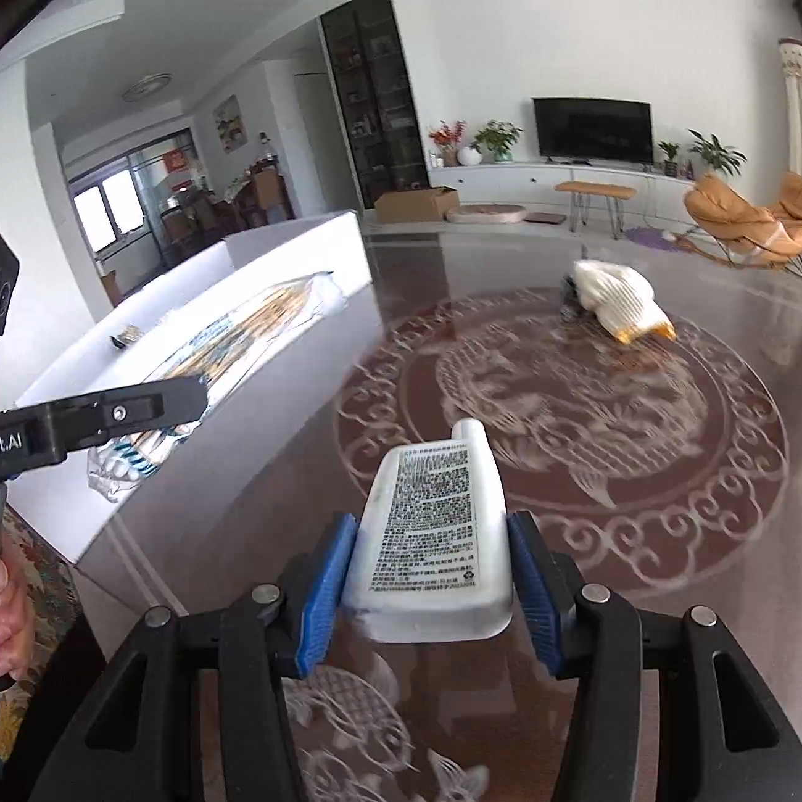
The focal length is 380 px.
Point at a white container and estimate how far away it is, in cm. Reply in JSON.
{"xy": [429, 566], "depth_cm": 10.1}
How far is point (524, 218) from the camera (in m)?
2.401
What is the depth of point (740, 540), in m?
0.149
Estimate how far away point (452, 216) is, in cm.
257.7
